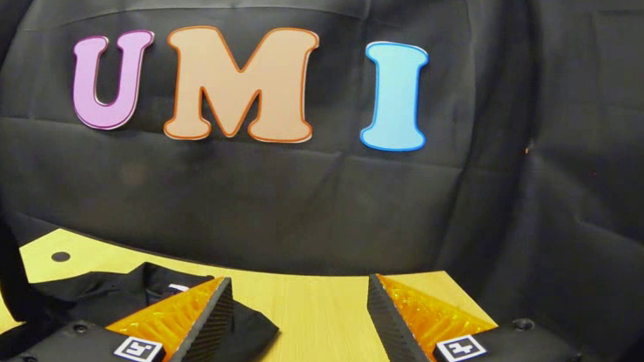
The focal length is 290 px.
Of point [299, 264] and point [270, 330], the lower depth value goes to point [270, 330].
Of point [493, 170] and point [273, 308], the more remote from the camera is point [493, 170].
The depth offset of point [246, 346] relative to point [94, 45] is -7 in.
